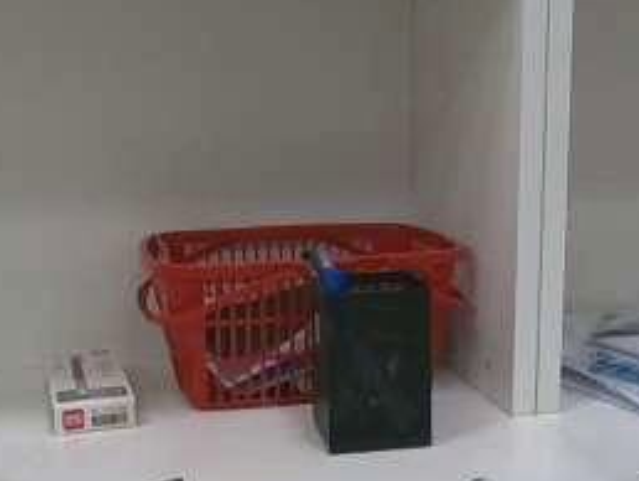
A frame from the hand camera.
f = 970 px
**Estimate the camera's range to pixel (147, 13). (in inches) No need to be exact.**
33in

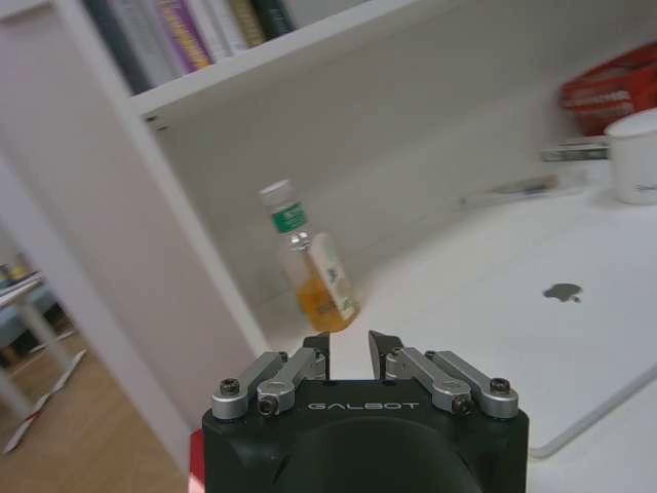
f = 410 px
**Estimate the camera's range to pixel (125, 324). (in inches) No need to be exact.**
27in

